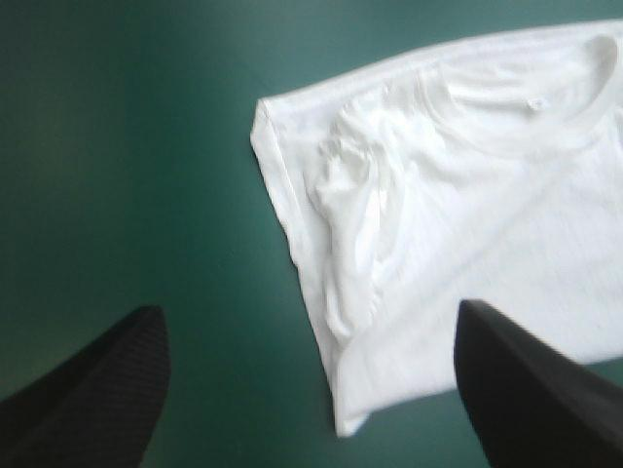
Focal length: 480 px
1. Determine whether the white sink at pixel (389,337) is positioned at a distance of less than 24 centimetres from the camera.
No white sink in view
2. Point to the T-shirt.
(458,195)
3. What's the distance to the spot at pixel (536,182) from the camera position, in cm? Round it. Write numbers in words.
Forty-one centimetres
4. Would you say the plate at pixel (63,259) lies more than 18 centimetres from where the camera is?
Not in the image
